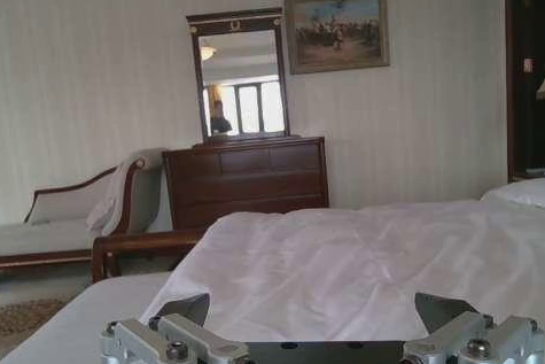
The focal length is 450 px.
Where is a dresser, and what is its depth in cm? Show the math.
Pixel: (216, 180)
Endpoints: (168, 190), (325, 168)
Size in pixels = √((325 - 168)² + (190 - 168)²) = 159 px
Actual size ≈ 114.6 cm
Depth = focal length · actual size / size in pixels = 450 · 114.6 / 159 = 324.3 cm
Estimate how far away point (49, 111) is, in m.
3.623
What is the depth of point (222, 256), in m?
1.189
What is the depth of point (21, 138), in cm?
364.5
